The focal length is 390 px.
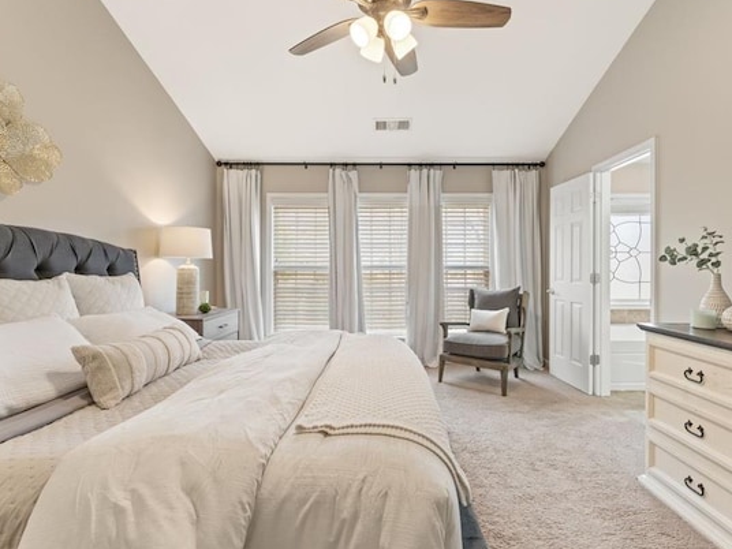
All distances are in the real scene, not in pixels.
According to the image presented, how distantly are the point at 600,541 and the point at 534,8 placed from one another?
3.37 m

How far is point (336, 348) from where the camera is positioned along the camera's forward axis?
2.18 metres

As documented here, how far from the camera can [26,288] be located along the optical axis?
189cm

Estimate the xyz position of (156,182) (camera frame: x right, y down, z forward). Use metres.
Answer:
(-1.86, -0.82, 3.60)

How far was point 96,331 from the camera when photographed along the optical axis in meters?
1.93

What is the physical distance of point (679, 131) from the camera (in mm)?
2562

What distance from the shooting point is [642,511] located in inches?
73.1

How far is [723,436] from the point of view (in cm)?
162

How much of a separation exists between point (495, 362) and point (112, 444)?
10.7ft

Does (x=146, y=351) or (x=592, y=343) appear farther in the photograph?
(x=592, y=343)

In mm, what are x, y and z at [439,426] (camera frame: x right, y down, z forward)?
(233, 480, 1229)

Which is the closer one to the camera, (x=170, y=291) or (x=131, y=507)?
(x=131, y=507)

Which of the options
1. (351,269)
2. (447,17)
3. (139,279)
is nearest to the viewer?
(447,17)

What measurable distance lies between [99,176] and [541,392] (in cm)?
405

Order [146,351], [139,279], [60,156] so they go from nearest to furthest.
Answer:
[146,351], [60,156], [139,279]

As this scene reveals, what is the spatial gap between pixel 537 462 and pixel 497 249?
2.74 meters

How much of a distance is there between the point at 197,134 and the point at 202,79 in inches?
32.2

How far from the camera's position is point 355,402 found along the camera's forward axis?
1.29m

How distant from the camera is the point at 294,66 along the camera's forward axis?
135 inches

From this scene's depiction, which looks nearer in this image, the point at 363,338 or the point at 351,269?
the point at 363,338

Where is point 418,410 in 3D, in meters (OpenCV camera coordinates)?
(0.17, 0.44, 1.27)

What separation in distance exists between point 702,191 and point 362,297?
321 centimetres

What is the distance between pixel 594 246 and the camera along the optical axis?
3548mm
